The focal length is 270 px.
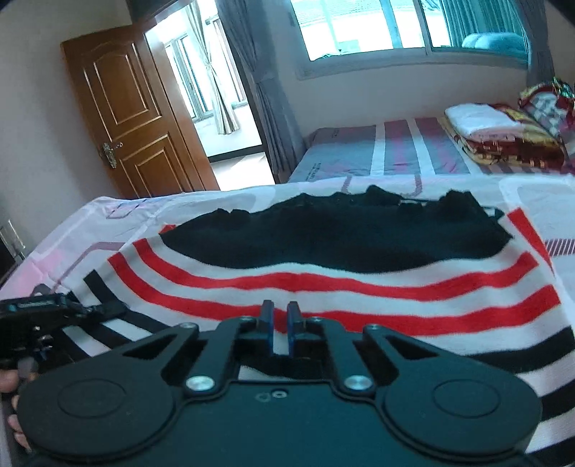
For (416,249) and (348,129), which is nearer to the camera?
(416,249)

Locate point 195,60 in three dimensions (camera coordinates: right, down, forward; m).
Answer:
(-1.132, -2.414, 2.756)

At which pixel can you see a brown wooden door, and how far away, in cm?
[132, 121], 151.2 cm

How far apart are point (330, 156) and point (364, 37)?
0.966 meters

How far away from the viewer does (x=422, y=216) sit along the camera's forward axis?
237 millimetres

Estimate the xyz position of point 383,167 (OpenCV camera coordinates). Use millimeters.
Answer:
(400, -305, 966)

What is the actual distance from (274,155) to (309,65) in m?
0.641

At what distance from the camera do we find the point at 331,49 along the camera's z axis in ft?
4.478

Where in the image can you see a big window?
(377, 28)

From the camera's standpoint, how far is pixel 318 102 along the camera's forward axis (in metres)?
1.503

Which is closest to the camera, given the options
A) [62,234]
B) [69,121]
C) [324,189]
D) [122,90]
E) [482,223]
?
[482,223]

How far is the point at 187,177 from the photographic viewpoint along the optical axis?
1.970 meters

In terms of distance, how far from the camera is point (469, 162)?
836 millimetres

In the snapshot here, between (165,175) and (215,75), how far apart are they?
1.844 meters

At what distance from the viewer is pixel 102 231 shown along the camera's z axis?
20.15 inches

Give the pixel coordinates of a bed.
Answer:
(107, 215)

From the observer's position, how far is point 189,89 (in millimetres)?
3001

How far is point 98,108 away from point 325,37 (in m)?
1.554

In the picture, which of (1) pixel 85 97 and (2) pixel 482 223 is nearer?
(2) pixel 482 223

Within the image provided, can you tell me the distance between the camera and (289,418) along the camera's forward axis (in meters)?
0.048
